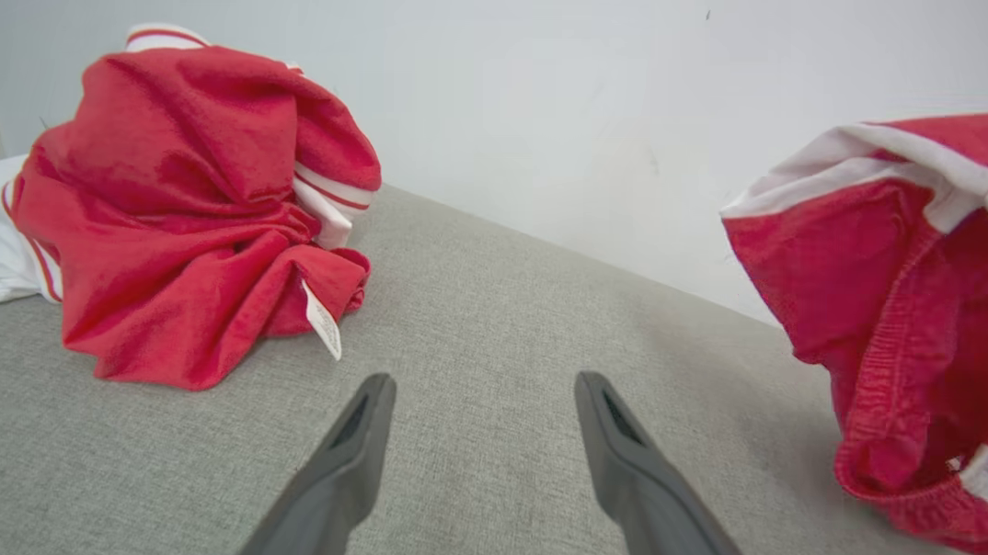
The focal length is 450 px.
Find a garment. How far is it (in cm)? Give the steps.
Pixel: (189, 196)
Endpoints: (36, 279), (349, 114)
Size in pixels = sqrt((349 - 36)^2 + (279 - 114)^2) = 354 px
True size ≈ 16.6 cm
Distance from the camera = focal length * true size / size in pixels = 450 * 16.6 / 354 = 21.1 cm
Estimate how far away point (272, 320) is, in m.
0.207
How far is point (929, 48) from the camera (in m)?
0.470
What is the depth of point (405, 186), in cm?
64.6
